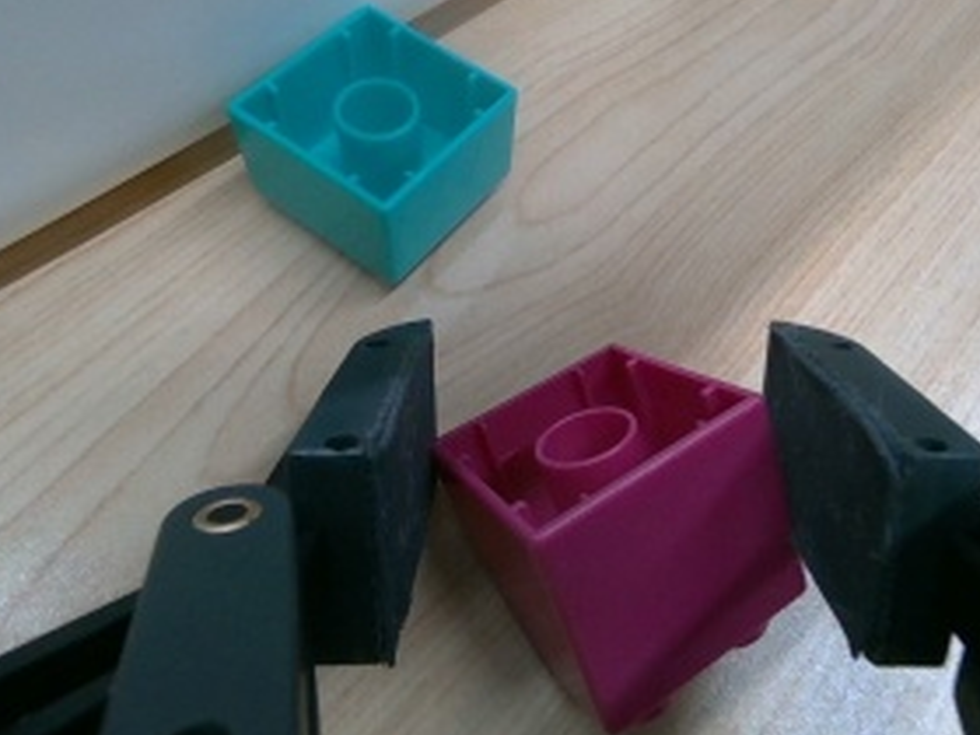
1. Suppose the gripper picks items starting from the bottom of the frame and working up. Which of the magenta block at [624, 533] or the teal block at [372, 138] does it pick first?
the magenta block
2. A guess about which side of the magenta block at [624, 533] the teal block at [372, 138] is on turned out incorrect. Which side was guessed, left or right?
right
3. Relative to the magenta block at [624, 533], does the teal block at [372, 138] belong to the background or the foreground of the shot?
the background
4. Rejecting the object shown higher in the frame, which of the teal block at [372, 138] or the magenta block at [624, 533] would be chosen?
the magenta block
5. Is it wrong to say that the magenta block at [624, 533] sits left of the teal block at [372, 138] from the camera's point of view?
yes
